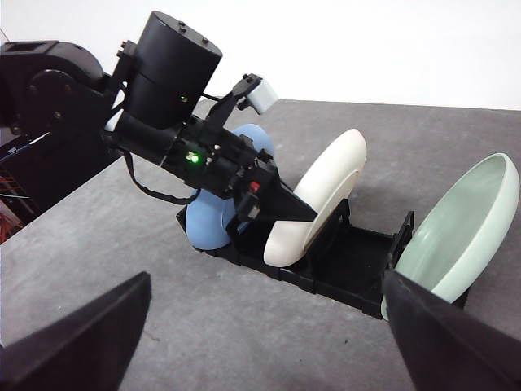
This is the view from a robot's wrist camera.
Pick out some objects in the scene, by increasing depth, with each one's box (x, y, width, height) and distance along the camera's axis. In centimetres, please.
1. white bowl: [264, 129, 102, 138]; 37.8 cm
2. blue bowl: [186, 124, 88, 126]; 47.8 cm

